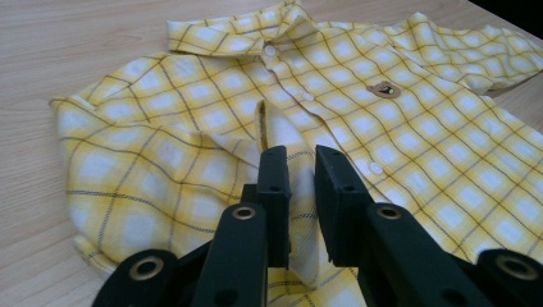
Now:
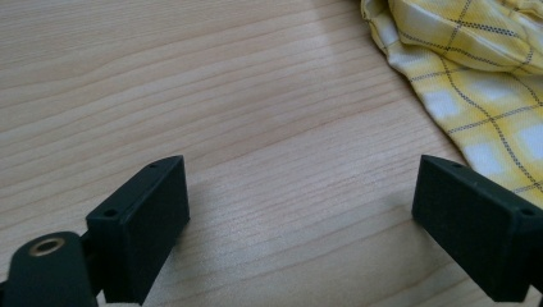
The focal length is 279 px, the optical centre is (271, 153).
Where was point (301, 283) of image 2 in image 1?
out of view
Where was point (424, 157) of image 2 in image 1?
on the gripper
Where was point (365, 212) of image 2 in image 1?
out of view
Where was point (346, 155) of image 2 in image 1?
out of view
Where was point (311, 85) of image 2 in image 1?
out of view
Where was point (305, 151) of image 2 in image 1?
out of view
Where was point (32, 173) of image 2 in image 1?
out of view
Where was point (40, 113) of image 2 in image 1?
out of view
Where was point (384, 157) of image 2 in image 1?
out of view
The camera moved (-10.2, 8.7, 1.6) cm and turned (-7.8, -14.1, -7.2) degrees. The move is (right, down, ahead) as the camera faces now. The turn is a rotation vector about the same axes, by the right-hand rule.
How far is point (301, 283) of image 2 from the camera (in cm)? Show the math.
In image 1: out of view, so can't triangulate
Depth ≈ 9.1 cm
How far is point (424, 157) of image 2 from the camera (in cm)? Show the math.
In image 1: it moves with the camera, so can't triangulate
Depth ≈ 8.4 cm
